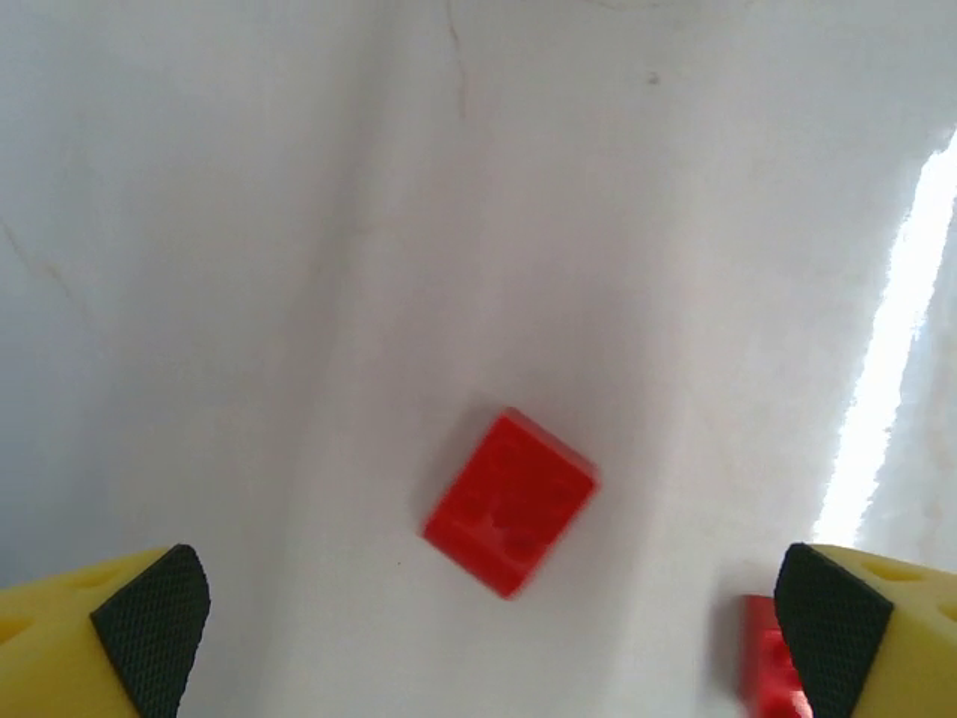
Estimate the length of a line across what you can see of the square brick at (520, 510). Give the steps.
Real span ≈ 3.1 cm
Opposite edges: (461, 468), (558, 538)
Span in pixels = √((558 - 461)² + (538 - 468)²) = 120 px
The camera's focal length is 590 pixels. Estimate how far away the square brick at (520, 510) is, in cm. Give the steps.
Distance = focal length · real span / span in pixels = 590 · 3.1 / 120 = 15.2 cm
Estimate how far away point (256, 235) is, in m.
0.19
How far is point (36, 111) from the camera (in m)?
0.20
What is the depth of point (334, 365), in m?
0.18
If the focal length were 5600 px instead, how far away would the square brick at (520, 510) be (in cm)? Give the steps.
Distance = focal length · real span / span in pixels = 5600 · 3.1 / 120 = 144.7 cm
